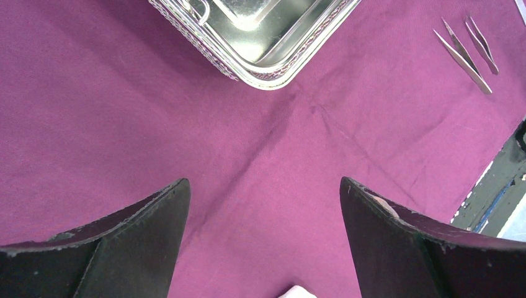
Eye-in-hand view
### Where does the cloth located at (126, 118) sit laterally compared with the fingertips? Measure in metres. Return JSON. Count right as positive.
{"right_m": -0.110}

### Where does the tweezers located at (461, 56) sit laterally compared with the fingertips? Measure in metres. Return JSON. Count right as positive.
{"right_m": 0.240}

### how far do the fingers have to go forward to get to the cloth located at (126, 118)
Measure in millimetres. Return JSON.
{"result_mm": 76}

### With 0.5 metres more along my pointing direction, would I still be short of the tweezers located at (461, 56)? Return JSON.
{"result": false}

